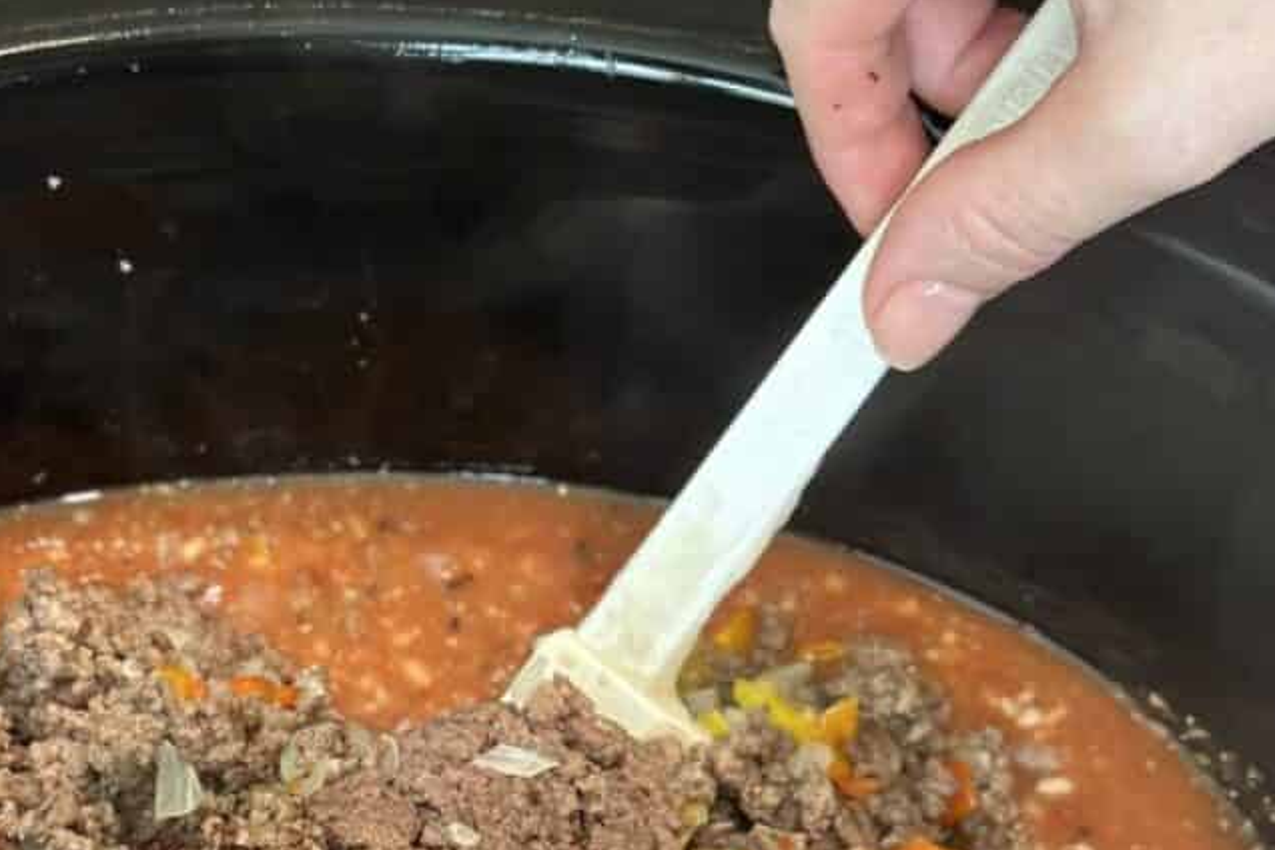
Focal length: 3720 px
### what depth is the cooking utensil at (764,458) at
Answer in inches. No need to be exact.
It's 21 in away.

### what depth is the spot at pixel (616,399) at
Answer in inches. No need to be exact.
It's 24 in away.

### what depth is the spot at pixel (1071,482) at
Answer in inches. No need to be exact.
It's 23 in away.

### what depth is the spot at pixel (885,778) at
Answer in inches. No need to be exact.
It's 22 in away.

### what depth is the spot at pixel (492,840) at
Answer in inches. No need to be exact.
It's 20 in away.

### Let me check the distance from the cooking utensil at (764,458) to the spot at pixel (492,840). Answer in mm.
It comes to 76 mm.

